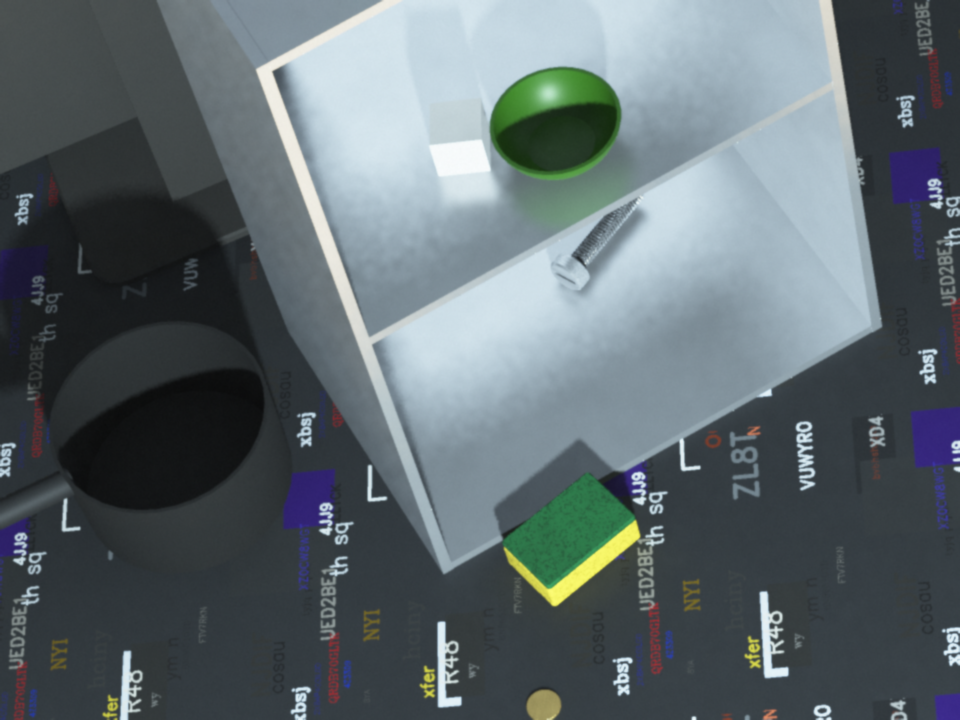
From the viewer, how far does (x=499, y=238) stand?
8.449 feet

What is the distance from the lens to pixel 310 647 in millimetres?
2798

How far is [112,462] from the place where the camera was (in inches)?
114.72

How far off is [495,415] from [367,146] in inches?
12.40

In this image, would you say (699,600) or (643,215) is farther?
(643,215)

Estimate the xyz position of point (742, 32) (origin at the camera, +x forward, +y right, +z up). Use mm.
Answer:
(2635, 184, 230)

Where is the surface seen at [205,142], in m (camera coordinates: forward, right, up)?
(2.992, -0.219, 0.174)

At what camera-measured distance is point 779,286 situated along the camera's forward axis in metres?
2.888

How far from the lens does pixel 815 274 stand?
2.888 metres

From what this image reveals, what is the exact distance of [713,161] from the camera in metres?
2.963

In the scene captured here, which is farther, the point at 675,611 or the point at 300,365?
the point at 300,365

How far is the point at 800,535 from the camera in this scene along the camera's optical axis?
2.776 meters

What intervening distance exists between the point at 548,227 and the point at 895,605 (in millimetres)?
404

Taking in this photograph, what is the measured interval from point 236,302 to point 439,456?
236 mm

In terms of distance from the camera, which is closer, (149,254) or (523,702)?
(523,702)

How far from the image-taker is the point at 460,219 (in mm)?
2590

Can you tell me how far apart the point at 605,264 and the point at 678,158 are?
13.81 inches
